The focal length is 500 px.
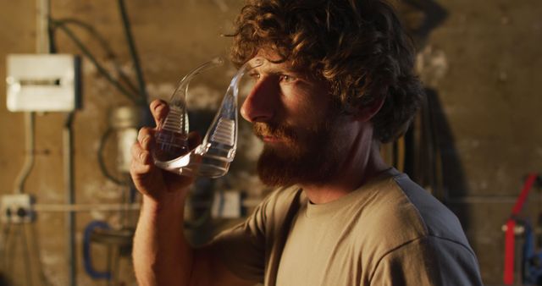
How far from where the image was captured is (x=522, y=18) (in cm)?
244

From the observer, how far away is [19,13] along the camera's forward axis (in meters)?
2.52

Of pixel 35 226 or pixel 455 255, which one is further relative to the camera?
pixel 35 226

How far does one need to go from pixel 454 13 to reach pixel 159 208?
75.8 inches

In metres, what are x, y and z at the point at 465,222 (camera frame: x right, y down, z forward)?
(0.96, 0.40, 2.49)

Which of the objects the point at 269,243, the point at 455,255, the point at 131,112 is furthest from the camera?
the point at 131,112

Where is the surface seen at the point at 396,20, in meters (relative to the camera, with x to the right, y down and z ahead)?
(0.27, -0.26, 1.08)

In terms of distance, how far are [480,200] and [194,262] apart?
1757 millimetres

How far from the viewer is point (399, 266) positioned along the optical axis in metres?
0.75

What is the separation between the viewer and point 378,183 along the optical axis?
36.8 inches

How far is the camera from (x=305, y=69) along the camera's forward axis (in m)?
1.00

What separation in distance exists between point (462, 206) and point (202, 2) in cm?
164

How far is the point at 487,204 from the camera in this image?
2.48 m

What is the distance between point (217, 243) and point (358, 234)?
0.49 metres

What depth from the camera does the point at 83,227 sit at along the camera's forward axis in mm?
2520

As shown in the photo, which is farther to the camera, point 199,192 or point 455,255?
point 199,192

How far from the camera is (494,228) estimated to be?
2490 mm

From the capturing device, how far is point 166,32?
8.25 ft

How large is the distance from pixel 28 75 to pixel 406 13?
1845 mm

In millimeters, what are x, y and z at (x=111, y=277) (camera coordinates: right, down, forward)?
(-793, 671, 2504)

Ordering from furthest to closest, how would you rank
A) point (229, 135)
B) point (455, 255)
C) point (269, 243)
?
1. point (269, 243)
2. point (229, 135)
3. point (455, 255)

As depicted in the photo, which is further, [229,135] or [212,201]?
[212,201]

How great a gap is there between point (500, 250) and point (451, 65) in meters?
0.95
